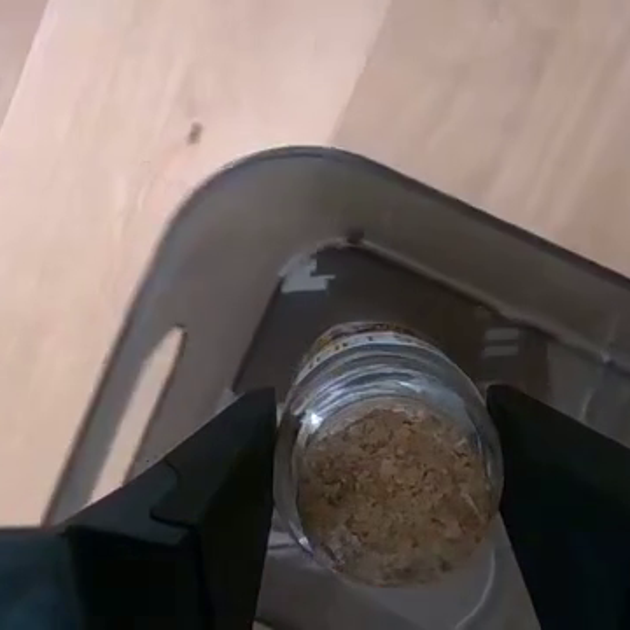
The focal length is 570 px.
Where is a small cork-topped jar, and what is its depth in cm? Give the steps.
Position in the image: (389, 461)
Edge pixels: (277, 454), (499, 454)
Apparent size = 499 - 277 = 222 px
Physical size ~ 3.5 cm
Depth = focal length * physical size / apparent size = 570 * 3.5 / 222 = 9.0 cm
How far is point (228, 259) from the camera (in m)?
0.170
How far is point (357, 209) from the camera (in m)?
0.166
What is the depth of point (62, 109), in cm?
16.8
